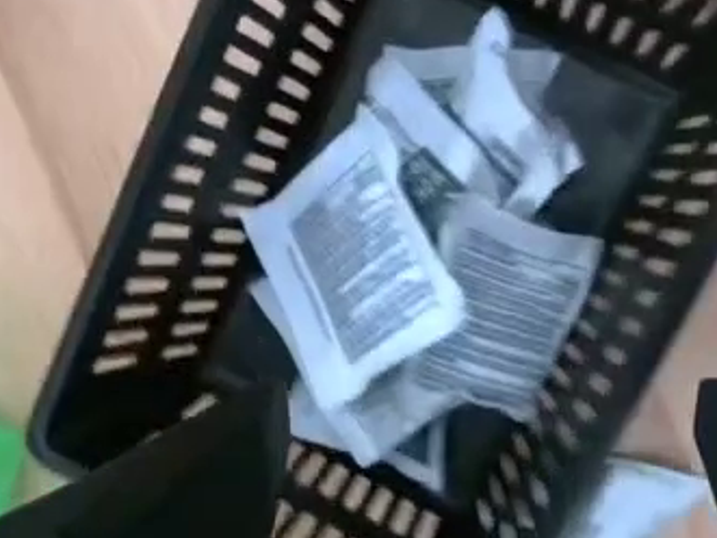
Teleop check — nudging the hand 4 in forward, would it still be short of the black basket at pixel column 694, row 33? no
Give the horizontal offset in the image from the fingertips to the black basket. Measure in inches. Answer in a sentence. The left-right offset of the black basket with respect to the end effector is 1.8 in to the right.
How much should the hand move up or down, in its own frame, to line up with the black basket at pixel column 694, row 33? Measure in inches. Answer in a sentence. In the end effector's frame, the vertical correction needed to align with the black basket at pixel column 694, row 33 is 2.2 in up.
